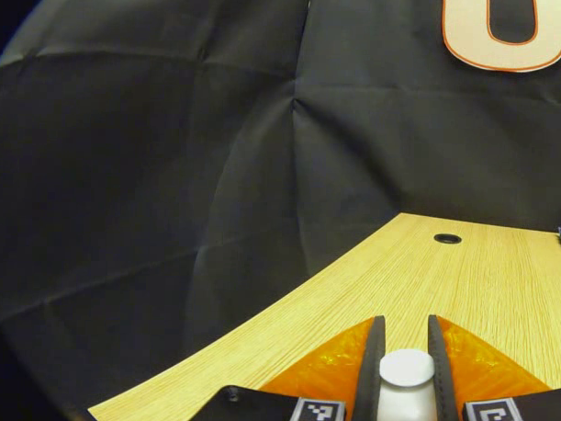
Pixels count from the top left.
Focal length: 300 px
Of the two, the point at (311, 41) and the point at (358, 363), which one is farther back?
point at (311, 41)
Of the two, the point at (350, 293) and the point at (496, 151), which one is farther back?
point at (496, 151)
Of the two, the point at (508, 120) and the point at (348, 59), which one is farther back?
point at (348, 59)
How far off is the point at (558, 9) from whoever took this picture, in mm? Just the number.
258
